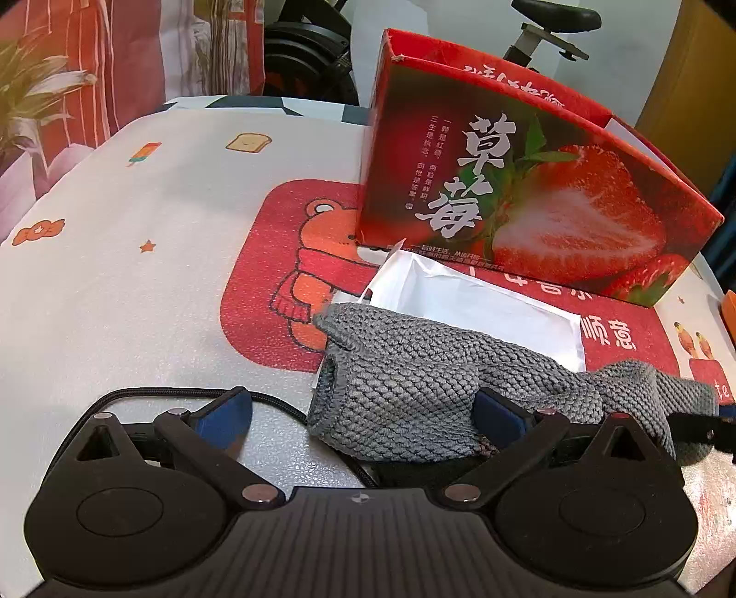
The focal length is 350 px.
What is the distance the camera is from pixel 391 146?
17.1 centimetres

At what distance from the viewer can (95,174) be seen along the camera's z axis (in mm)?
249

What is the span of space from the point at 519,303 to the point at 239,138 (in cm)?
30.7

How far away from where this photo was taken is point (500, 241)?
8.47 inches

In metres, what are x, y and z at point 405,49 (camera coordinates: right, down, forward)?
(0.047, -0.274, 0.286)

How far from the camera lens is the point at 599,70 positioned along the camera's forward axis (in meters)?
0.609

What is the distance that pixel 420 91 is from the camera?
0.473 ft

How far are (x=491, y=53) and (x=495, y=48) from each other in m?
0.026

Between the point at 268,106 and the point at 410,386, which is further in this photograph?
the point at 268,106

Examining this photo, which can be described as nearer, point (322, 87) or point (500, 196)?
point (500, 196)

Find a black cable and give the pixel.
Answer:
[187, 391]

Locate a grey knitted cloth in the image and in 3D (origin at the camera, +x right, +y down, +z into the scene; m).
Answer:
(414,368), at (0.019, 0.021, 0.121)

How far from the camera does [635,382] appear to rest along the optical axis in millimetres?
125

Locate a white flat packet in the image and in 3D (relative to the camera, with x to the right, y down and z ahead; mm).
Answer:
(469, 304), at (59, -3, 182)

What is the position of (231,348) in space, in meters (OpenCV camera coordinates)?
(-0.067, 0.020, 0.169)

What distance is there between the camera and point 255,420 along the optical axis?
0.149 meters

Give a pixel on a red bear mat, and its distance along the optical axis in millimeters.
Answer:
(295, 276), 206 millimeters

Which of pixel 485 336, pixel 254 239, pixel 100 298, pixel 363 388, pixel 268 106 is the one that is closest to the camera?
pixel 363 388

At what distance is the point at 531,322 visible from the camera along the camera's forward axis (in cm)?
18.5

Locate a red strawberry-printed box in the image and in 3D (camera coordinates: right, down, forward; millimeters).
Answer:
(529,198), at (104, -68, 186)

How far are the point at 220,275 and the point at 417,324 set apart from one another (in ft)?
0.418

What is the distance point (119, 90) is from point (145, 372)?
0.379m
